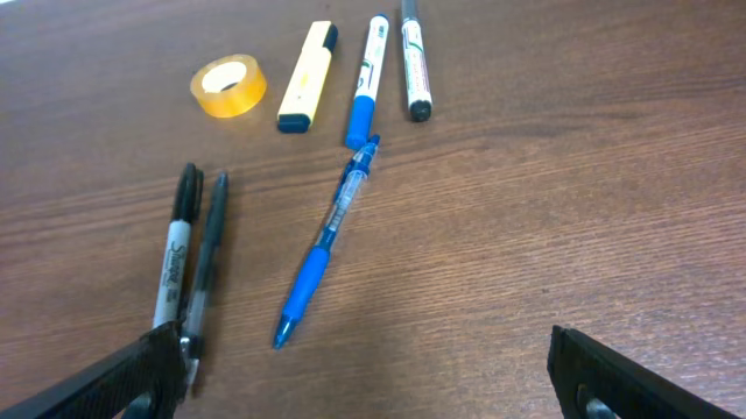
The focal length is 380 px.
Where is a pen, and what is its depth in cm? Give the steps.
Pixel: (356, 172)
Opposite edges: (276, 349), (372, 137)
Apparent size = sqrt((372 - 276)^2 + (349 - 137)^2) = 233 px
True size ≈ 14.0 cm
Depth = focal length * true size / apparent size = 380 * 14.0 / 233 = 22.8 cm
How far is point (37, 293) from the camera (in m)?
0.24
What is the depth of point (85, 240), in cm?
25.6
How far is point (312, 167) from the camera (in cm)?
25.7
